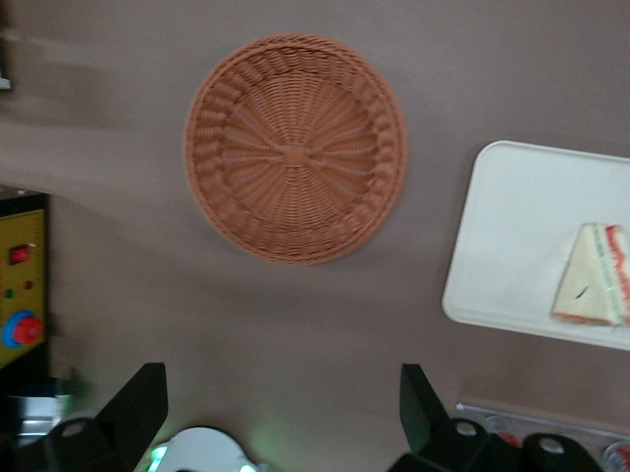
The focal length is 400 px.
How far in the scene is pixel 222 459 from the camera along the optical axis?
64.4 centimetres

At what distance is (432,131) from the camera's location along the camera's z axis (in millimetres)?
542

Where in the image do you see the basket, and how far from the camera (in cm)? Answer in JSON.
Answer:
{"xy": [296, 148], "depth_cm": 55.1}

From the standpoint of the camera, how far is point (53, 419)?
62.5 centimetres

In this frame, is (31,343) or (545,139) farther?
(31,343)

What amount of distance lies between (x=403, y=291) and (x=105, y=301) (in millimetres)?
485

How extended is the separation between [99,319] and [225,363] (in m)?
0.23

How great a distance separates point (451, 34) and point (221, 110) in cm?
31.7

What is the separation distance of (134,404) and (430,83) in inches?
20.66

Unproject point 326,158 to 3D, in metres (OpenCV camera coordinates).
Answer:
(0.016, -0.107, 0.551)

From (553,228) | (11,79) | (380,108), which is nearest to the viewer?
(380,108)

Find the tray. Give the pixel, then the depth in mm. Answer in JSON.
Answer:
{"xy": [507, 238], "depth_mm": 561}

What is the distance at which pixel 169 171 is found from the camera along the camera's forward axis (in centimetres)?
59.4

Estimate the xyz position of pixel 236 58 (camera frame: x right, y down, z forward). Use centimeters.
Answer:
(-9.7, -21.9, 49.2)

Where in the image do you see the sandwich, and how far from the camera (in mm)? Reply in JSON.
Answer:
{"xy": [598, 276], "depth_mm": 559}

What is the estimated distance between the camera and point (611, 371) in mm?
592

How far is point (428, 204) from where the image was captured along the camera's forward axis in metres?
0.56

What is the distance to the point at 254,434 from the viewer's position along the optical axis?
68.4 cm

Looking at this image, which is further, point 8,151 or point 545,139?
point 8,151

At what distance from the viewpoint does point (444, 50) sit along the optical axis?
1.701 feet
